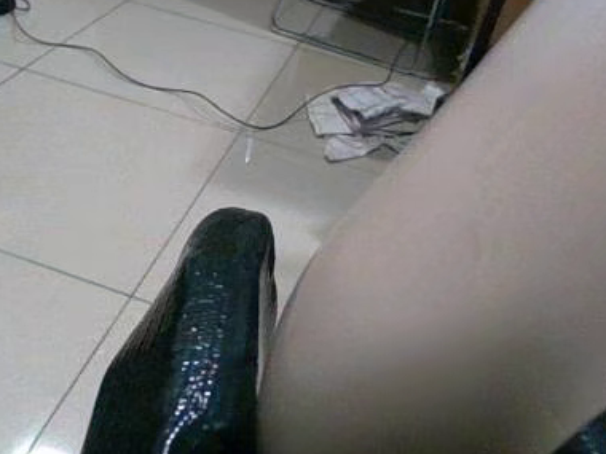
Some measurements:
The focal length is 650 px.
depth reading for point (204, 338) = 6.4 cm
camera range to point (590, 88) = 5.7 cm
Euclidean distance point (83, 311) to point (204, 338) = 86.5 cm
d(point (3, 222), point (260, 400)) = 99.6 cm
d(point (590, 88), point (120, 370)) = 5.1 cm
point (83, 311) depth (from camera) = 87.3 cm
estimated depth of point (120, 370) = 6.4 cm
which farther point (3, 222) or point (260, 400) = point (3, 222)
